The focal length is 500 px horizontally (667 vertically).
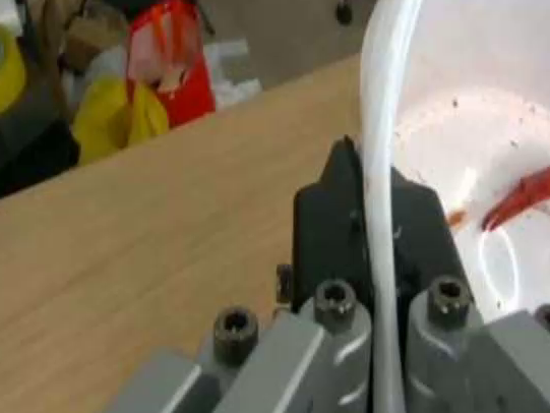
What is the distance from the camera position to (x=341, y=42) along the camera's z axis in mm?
1983

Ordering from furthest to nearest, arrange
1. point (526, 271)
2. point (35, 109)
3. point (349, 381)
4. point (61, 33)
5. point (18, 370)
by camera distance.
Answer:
point (61, 33) → point (35, 109) → point (18, 370) → point (526, 271) → point (349, 381)

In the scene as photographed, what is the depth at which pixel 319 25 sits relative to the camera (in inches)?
79.85

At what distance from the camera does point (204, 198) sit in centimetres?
59.8

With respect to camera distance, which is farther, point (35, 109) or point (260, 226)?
point (35, 109)

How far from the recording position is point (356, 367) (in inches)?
3.84

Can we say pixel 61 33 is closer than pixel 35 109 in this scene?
No

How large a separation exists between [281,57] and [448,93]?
175.0cm

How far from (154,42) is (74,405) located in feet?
3.837

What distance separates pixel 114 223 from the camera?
58.0cm

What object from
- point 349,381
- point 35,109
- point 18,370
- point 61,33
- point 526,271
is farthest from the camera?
point 61,33

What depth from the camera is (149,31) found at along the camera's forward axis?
4.959 feet

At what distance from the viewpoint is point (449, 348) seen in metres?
0.092

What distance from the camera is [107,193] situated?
59.9 centimetres

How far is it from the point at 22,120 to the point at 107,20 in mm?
950

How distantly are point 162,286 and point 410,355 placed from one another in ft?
1.538

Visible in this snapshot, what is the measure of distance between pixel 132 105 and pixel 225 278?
2.457 feet

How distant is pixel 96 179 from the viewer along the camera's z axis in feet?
1.988

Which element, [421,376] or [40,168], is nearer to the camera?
[421,376]

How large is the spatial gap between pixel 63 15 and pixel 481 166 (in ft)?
5.778

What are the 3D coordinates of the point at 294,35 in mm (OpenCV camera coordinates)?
(81, -519, 1990)

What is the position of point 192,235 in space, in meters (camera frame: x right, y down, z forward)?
(-0.092, 0.024, 0.573)

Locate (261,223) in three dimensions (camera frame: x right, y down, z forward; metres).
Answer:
(-0.014, 0.014, 0.582)
